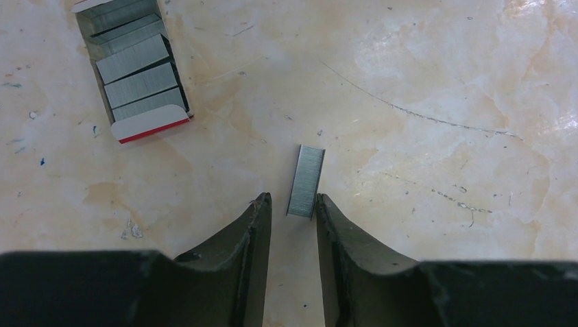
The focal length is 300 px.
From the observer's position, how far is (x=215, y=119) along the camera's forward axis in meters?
0.154

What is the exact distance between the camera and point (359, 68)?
0.149 meters

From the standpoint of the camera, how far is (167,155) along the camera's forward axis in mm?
157

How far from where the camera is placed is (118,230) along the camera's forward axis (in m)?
0.160

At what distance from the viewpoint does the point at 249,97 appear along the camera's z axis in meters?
0.153

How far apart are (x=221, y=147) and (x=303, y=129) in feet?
0.142

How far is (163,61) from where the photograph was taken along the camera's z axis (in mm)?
147

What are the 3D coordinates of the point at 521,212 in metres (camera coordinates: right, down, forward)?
(0.118, 0.025, 0.147)

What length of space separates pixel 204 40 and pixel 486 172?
15.9cm

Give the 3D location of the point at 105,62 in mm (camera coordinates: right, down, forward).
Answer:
(-91, -50, 148)

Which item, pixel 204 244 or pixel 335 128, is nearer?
pixel 204 244

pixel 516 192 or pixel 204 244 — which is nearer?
pixel 204 244

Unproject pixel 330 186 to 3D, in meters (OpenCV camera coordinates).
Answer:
(0.021, 0.012, 0.152)

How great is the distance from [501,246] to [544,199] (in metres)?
0.032

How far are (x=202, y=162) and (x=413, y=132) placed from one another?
109 millimetres

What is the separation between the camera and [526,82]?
0.145m

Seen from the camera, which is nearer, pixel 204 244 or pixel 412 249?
pixel 204 244

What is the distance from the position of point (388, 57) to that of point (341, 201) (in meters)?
0.076

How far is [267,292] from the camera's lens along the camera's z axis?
0.156m

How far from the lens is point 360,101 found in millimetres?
150

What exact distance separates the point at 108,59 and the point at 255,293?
13.6 centimetres
